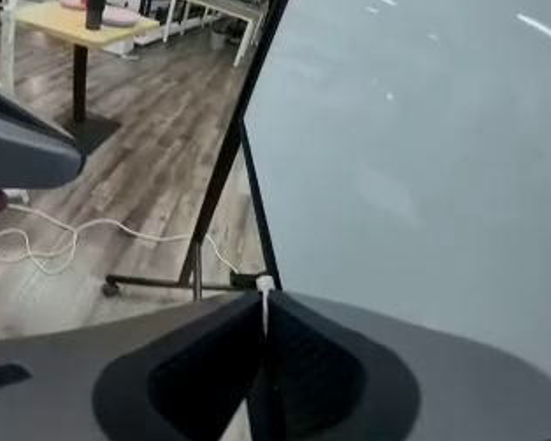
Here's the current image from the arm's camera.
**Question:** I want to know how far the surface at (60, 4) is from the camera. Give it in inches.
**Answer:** 34 inches.

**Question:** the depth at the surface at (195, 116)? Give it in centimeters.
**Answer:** 193 centimeters.

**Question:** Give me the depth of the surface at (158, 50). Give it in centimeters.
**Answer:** 256 centimeters.

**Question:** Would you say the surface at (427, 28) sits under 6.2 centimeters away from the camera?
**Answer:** No.

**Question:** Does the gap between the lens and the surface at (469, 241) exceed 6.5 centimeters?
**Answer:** Yes.

